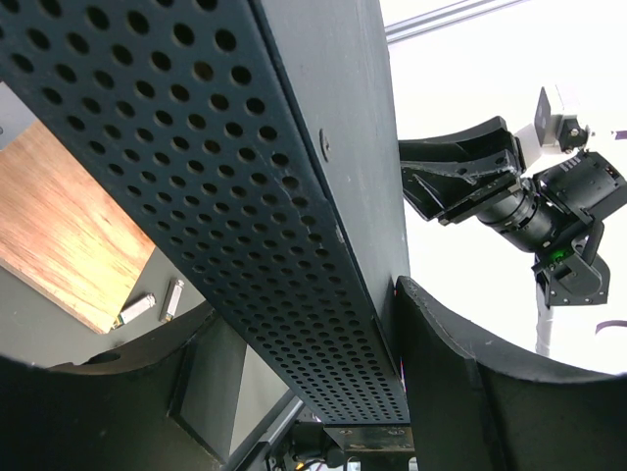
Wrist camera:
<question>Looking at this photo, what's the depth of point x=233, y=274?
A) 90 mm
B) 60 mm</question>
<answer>A</answer>
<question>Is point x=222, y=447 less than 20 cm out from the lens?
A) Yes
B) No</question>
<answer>A</answer>
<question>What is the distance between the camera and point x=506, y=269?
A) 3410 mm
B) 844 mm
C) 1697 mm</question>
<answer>B</answer>
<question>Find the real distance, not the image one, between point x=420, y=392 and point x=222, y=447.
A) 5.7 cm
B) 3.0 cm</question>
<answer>A</answer>
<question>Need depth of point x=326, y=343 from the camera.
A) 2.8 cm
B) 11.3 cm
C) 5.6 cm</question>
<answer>B</answer>
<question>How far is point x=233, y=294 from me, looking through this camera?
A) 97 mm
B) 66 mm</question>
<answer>A</answer>
